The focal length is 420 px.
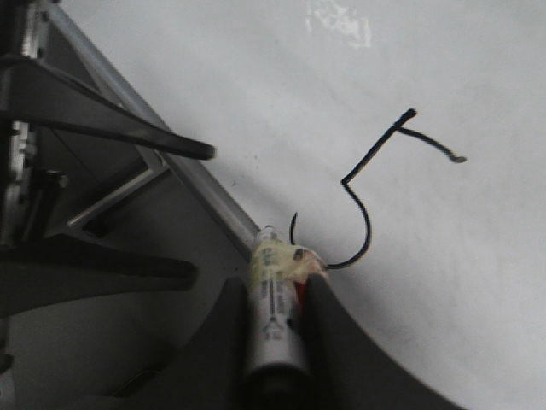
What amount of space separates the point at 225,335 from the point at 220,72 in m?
0.26

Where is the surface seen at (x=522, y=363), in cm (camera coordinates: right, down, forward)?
(12.6, 8.5, 21.5)

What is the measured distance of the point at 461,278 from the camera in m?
0.23

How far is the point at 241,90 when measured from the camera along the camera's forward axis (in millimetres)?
300

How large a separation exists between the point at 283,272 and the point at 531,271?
152mm

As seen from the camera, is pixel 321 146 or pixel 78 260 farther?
pixel 321 146

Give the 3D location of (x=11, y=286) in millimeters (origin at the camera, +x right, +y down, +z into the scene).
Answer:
(-90, 31, 144)

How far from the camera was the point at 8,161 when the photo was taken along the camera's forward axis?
153 millimetres

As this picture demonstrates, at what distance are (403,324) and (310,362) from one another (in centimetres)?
18.0

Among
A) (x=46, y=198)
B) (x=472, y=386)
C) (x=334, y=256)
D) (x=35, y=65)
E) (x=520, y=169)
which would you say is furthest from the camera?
(x=334, y=256)

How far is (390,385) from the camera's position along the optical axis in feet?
0.22

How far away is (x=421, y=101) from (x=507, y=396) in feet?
0.53

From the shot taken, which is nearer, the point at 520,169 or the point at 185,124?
the point at 520,169

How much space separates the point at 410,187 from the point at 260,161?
0.11 metres

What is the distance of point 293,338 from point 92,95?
11.2cm

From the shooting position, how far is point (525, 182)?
0.20 m

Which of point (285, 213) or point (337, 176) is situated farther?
point (285, 213)

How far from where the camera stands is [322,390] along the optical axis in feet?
0.25

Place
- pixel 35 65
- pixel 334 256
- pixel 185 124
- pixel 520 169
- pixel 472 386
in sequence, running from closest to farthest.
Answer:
pixel 35 65 → pixel 520 169 → pixel 472 386 → pixel 334 256 → pixel 185 124

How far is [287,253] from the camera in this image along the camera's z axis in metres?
0.13

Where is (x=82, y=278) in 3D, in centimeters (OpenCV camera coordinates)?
(-6.8, 2.9, 14.8)

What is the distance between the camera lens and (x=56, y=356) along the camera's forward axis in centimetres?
114.0

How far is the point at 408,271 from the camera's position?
24.5 cm
